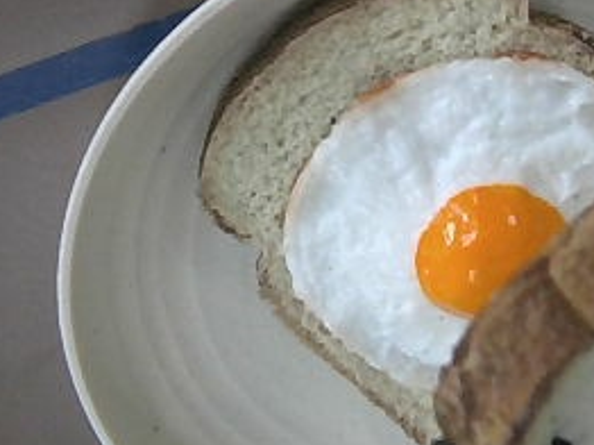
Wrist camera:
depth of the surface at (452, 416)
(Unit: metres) It's 0.146 metres away.
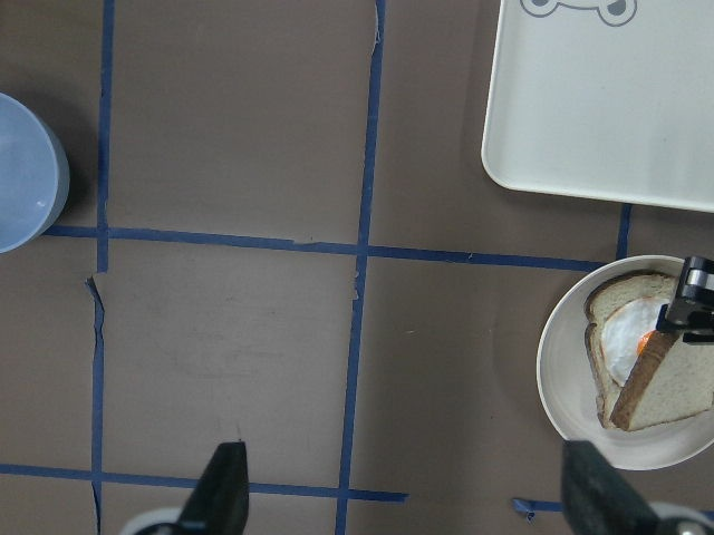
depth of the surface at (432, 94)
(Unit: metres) It's 0.463 metres away.
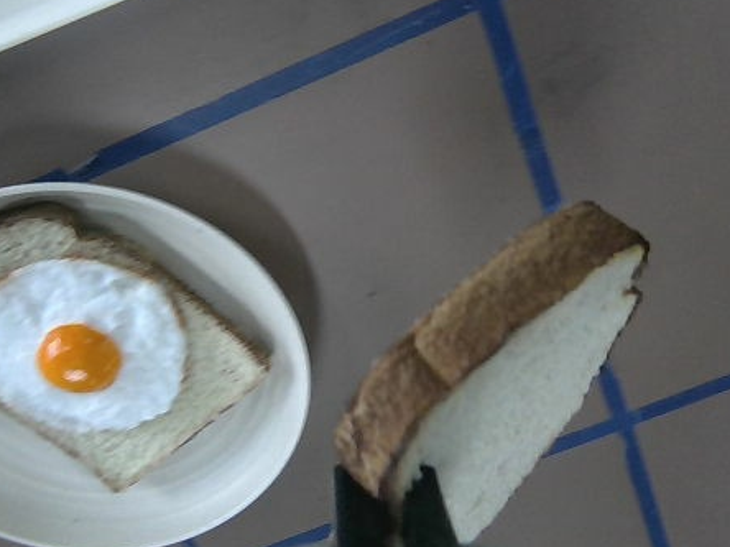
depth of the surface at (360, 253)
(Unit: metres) It's 0.351 metres away.
